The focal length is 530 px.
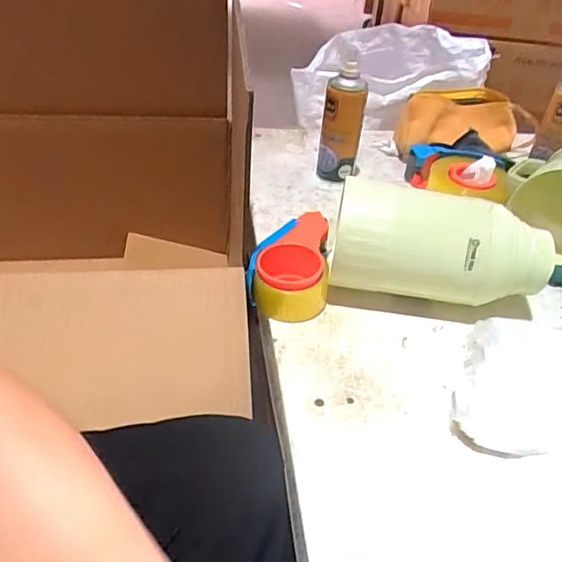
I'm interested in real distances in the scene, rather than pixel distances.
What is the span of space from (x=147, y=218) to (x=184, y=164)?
15.7cm

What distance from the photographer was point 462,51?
1109mm

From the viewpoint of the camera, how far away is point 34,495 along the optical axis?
27.4cm

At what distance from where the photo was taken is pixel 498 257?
0.587 m

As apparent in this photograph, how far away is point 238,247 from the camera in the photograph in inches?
42.34

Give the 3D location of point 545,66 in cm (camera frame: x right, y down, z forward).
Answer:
(95.1, -77.1, 191.7)

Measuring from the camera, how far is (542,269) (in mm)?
599

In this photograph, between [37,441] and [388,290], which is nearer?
[37,441]

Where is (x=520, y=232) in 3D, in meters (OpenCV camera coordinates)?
(0.268, -0.054, 0.597)

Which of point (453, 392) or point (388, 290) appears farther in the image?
point (388, 290)

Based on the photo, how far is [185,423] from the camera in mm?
480

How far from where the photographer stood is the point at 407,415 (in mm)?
531

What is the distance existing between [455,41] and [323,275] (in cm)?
80.2

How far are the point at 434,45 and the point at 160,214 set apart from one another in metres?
0.684

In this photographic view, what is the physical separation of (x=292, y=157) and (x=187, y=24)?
0.897 feet

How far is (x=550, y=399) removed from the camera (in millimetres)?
502

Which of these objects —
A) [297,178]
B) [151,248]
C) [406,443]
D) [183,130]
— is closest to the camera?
[406,443]

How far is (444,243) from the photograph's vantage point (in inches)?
23.47

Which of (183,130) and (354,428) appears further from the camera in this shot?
(183,130)

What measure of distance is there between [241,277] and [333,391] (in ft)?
0.559

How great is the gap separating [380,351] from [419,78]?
0.654 metres

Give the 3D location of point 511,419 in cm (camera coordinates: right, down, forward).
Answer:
(21.3, 12.8, 49.2)

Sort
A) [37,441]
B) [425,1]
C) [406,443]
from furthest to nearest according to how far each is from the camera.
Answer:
[425,1]
[406,443]
[37,441]
